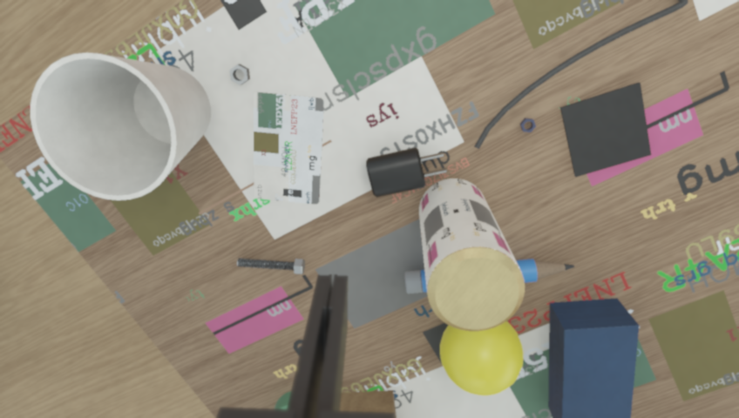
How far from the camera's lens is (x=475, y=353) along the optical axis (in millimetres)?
360

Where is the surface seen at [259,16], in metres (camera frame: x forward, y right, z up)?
(0.340, -0.079, 0.139)

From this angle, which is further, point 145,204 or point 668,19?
point 145,204

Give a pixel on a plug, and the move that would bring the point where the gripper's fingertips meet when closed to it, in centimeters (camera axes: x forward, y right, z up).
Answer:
(398, 171), offset (21.8, 3.2, 5.4)

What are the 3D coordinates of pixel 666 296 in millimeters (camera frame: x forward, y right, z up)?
(399, 250, -74)

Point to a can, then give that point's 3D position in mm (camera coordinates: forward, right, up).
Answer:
(467, 259), at (250, 52, -26)

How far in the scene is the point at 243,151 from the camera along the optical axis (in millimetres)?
376

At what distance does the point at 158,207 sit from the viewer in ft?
1.31

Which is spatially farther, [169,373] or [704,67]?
[169,373]

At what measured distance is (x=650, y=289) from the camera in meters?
0.40

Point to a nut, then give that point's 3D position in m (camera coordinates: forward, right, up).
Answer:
[235,77], at (0.353, -0.100, 0.098)

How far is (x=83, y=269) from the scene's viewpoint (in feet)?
4.47

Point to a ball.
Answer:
(482,358)

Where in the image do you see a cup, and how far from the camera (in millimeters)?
[117,122], 347 millimeters

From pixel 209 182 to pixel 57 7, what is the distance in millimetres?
1045

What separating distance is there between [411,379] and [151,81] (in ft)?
1.10

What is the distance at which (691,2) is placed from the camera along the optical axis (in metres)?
0.32

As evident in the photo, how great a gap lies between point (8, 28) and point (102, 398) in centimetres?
112.0

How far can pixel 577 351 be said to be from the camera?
1.233 feet

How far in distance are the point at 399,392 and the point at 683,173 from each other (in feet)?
1.00

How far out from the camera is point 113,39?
112.9cm

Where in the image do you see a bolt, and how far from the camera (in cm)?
(273,265), 40.1 cm

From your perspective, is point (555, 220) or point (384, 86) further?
point (555, 220)
